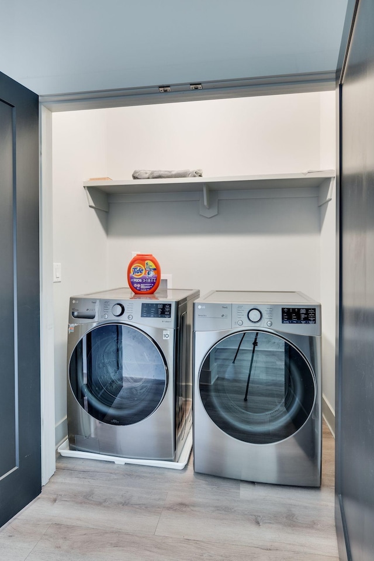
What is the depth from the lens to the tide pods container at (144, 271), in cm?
210.2
